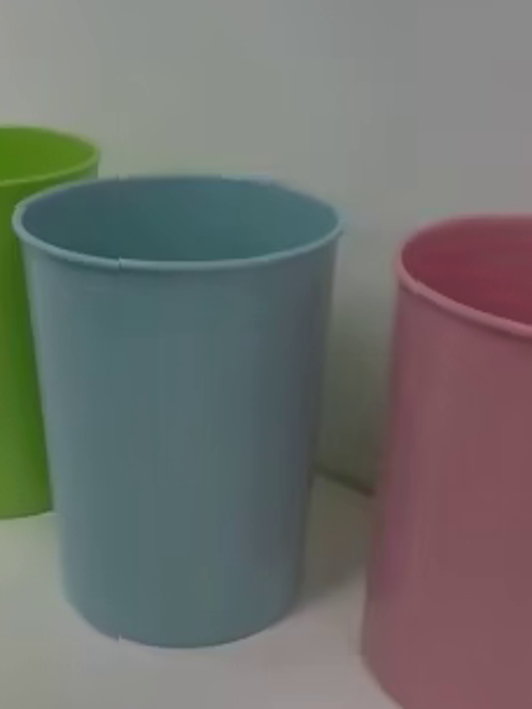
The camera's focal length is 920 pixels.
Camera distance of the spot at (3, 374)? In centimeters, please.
56.6 centimeters
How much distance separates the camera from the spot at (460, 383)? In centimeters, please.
38.0 centimeters
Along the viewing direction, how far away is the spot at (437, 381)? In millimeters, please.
390 millimeters
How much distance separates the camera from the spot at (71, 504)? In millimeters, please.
487 millimeters
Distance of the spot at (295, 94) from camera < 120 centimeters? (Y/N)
Y
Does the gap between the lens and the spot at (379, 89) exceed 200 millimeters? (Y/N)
Y
